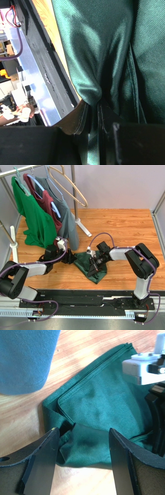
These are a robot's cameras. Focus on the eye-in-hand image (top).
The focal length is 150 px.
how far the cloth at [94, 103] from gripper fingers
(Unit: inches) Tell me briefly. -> From the end effector fingertips to the cloth at [94, 103] it is 1.2 in.
